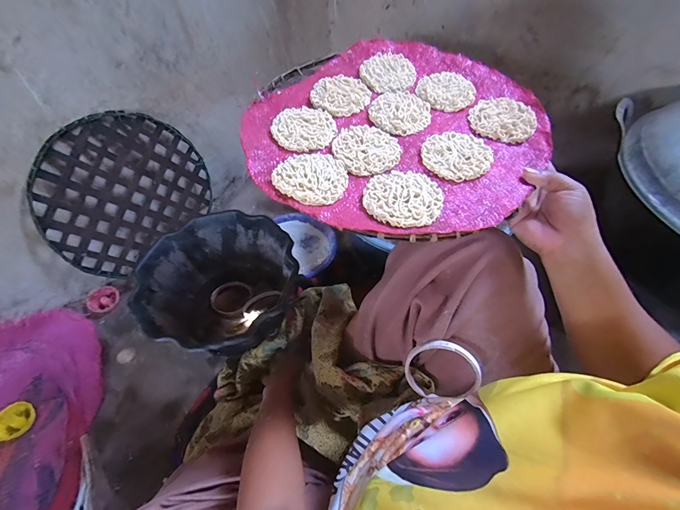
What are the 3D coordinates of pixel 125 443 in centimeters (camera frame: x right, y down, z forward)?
(-39.6, 34.7, 59.5)

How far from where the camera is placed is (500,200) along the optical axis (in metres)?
0.320

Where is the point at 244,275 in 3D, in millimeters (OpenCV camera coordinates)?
(-224, 48, 758)

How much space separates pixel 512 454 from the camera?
237mm

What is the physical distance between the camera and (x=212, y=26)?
0.730 m

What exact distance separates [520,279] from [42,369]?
901 millimetres

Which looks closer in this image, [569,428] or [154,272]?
[569,428]

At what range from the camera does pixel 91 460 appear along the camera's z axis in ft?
1.730

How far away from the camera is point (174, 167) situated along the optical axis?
76.5cm

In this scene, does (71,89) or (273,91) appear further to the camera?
(71,89)

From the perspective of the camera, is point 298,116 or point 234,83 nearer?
point 298,116

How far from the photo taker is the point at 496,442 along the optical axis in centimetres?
24.9

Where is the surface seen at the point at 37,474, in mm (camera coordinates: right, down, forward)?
(-520, 378, 554)

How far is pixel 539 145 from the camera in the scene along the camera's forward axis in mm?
368

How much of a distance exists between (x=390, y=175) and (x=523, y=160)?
0.516 feet

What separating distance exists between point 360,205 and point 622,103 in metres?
0.563

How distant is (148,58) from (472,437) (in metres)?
0.828

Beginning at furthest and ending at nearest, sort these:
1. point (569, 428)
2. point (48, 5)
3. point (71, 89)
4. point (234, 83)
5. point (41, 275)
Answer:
point (234, 83)
point (41, 275)
point (71, 89)
point (48, 5)
point (569, 428)

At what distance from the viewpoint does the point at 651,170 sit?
19.88 inches

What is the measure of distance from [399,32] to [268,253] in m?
0.739

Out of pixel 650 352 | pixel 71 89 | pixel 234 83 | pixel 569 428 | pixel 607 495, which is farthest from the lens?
pixel 234 83

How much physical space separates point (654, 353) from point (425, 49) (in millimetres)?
463

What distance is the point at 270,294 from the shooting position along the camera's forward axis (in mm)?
705
